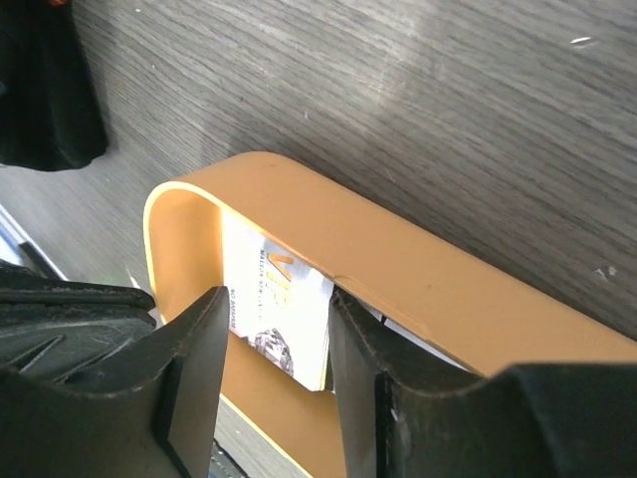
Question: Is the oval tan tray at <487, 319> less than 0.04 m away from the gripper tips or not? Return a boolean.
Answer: False

